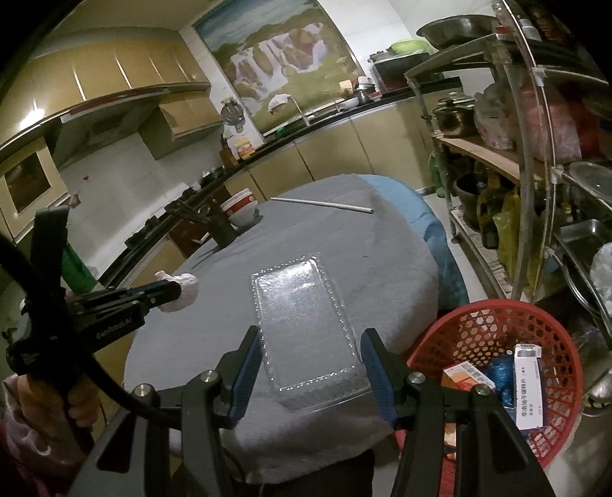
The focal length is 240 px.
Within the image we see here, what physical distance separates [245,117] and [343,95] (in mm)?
958

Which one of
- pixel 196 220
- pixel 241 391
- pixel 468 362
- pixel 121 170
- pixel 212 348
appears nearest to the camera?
pixel 241 391

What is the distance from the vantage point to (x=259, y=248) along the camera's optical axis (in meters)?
0.575

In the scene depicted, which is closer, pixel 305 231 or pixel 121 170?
pixel 305 231

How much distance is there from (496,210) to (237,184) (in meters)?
1.550

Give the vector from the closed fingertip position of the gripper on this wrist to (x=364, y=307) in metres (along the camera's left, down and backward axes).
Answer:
(-0.065, 0.010, -0.148)

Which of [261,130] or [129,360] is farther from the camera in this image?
[261,130]

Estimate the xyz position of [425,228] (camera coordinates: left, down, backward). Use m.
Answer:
(-0.173, -0.061, -0.317)

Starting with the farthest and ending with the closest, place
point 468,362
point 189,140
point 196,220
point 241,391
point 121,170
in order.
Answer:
point 189,140 → point 121,170 → point 196,220 → point 468,362 → point 241,391

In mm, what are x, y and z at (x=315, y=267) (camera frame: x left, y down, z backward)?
(-3, -1, -124)

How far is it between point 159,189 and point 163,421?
6.388ft

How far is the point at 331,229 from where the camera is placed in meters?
0.471

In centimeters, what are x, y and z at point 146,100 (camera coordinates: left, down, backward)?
(107.8, -111.4, -95.9)

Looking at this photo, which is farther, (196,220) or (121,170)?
(121,170)

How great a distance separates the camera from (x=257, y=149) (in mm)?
2016

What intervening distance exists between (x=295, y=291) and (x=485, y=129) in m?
0.706

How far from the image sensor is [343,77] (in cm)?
153.2

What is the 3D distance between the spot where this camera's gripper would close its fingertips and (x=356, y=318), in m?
0.152

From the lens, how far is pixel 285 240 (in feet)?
1.761

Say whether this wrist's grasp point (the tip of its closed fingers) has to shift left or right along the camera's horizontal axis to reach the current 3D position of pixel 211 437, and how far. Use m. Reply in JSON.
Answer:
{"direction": "left", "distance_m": 0.028}

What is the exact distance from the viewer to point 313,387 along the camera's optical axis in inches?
3.65

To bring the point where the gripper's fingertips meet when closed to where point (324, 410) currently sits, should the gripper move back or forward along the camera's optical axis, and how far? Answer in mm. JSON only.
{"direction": "forward", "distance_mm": 75}

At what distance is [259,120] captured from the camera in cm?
189.1

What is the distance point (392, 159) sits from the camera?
1.433 meters

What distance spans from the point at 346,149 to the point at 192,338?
1.497 meters

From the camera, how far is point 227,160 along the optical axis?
2041 millimetres

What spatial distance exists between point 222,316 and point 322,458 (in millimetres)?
303
